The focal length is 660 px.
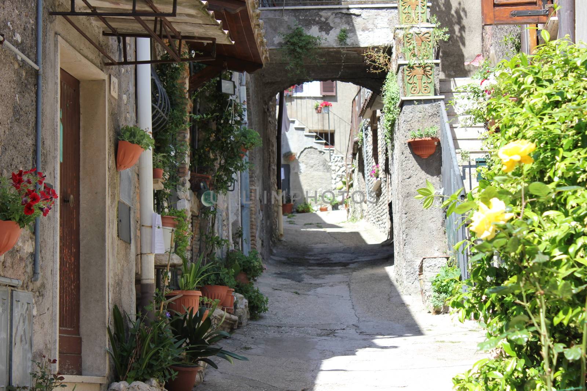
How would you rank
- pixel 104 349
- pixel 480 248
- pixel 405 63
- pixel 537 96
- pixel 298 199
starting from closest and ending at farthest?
pixel 480 248
pixel 537 96
pixel 104 349
pixel 405 63
pixel 298 199

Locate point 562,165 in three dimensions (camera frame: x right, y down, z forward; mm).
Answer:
(1002, -113, 2443)

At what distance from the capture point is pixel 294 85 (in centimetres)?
1266

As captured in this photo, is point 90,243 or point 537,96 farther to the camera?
point 90,243

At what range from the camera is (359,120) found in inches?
755

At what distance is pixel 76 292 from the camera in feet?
13.8

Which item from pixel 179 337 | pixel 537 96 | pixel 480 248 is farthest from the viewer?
pixel 179 337

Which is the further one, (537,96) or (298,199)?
(298,199)

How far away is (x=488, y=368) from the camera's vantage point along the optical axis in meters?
2.79

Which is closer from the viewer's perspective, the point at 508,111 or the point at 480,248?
the point at 480,248

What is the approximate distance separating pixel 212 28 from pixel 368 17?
19.6ft

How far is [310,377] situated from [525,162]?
11.4 ft

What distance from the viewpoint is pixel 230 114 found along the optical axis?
8453 millimetres

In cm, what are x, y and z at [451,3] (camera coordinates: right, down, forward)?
(270, -329, 1124)

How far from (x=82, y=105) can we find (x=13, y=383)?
208 centimetres

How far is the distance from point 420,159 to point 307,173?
14840mm

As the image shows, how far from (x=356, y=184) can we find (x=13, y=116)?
17941mm

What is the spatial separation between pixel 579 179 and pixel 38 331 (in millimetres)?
2576

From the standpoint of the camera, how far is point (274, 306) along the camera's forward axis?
8.77 meters

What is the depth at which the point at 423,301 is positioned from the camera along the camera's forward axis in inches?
337

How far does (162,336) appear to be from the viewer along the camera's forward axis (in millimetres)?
4598

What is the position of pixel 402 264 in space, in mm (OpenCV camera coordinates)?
(1550, 983, 9352)

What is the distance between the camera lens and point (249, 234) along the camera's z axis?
37.0 feet
